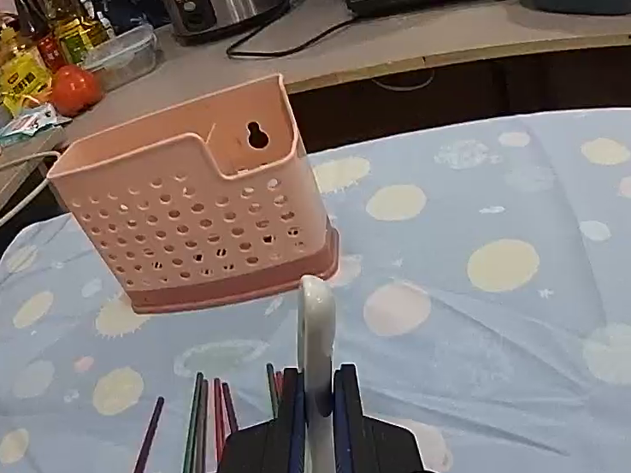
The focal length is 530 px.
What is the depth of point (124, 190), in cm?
35.4
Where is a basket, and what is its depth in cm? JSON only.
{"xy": [199, 199], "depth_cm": 35.7}
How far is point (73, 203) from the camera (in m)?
0.37
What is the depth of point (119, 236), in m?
0.39
